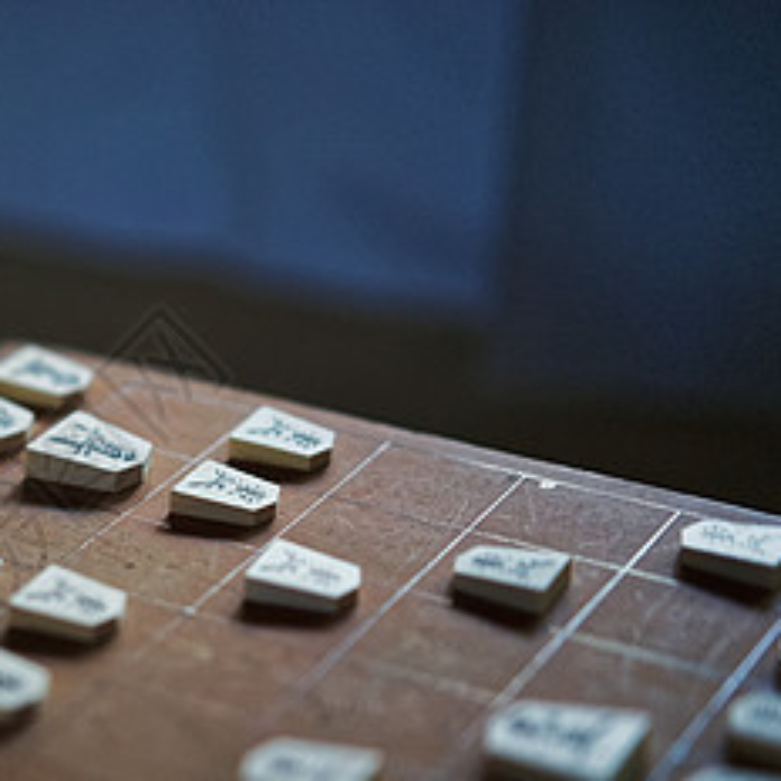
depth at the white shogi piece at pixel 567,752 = 0.455 m.
